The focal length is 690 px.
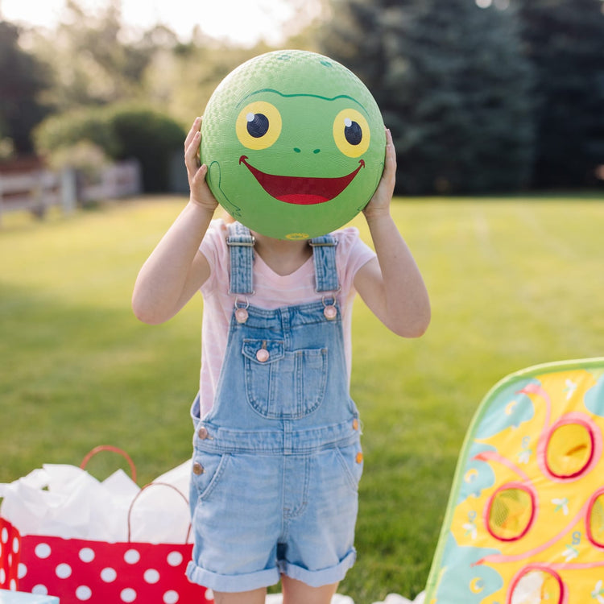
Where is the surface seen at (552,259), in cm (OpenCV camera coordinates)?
(318, -54, 880)

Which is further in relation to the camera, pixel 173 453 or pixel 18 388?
pixel 18 388

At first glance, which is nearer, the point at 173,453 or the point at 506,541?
the point at 506,541

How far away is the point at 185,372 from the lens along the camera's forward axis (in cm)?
466

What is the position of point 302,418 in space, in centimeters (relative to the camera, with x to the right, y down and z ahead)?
(0, 27, 160)

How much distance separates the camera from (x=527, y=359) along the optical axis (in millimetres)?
4906

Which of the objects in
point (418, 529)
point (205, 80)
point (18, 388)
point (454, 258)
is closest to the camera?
point (418, 529)

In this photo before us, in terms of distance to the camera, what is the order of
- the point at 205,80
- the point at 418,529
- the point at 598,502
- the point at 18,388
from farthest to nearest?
the point at 205,80 > the point at 18,388 > the point at 418,529 > the point at 598,502

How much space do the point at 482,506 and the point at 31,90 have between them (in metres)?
27.0

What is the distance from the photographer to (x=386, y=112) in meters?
20.3

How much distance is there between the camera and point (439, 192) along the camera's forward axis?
22.1 m

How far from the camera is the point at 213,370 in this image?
1668mm

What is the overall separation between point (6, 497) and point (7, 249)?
27.8ft

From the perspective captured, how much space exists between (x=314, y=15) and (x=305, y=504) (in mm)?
30834

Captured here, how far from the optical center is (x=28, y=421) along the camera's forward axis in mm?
3826

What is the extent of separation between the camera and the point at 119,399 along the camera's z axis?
165 inches

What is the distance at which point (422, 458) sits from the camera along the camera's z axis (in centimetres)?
343

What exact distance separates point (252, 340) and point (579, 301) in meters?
5.71

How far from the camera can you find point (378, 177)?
1.50 m

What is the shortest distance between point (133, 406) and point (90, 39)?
4015cm

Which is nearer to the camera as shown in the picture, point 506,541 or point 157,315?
point 157,315

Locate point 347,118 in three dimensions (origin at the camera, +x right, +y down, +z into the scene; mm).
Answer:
(92, -371, 1405)

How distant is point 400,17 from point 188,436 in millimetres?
18360
